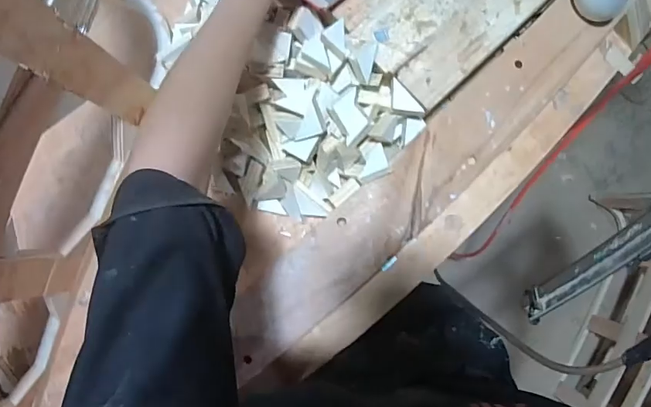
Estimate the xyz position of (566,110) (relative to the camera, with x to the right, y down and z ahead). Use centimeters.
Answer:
(31.6, -11.5, 55.9)

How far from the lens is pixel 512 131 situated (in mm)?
523

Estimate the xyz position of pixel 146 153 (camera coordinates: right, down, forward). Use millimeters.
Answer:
(-115, -31, 289)

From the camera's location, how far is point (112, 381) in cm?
18.9

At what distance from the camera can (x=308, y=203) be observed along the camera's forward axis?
54.1 centimetres

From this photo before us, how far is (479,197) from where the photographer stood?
0.560 metres

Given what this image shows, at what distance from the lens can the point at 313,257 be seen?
0.518 m

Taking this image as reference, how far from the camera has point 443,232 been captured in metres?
0.559

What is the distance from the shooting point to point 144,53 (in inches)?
21.31

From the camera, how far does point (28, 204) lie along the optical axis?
23.07 inches

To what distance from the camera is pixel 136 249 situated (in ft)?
0.793

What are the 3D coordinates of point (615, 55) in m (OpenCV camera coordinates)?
(0.410, -0.196, 0.554)
